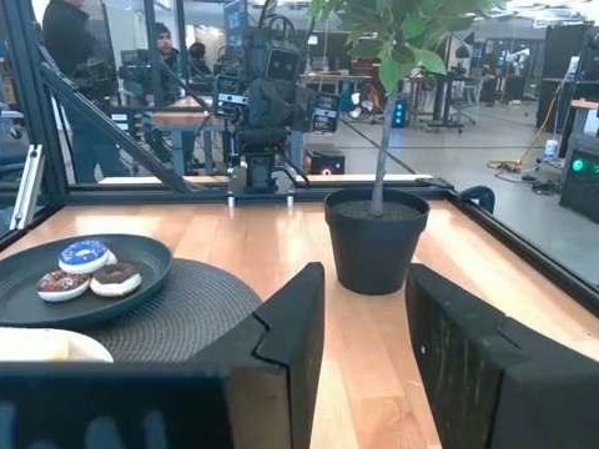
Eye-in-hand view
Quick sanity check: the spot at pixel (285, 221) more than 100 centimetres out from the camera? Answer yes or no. no
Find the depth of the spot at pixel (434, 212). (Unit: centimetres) ~71.5 centimetres
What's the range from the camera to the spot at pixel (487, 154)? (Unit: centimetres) ~387.6 centimetres
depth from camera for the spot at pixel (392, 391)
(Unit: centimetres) ~32.3 centimetres
